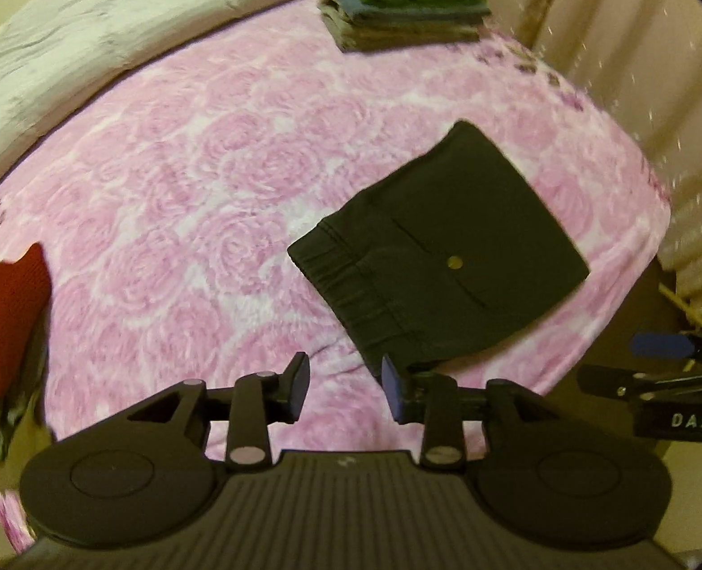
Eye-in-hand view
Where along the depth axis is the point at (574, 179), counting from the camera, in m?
The point at (574, 179) sits about 0.414 m away.

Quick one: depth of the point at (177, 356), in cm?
I'd say 34.9 cm.

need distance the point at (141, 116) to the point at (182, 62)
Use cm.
Around 17.6 cm.

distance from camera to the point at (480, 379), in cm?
It's 32.1 cm away.

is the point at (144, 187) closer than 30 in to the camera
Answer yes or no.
Yes

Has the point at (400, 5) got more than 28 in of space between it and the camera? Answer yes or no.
No

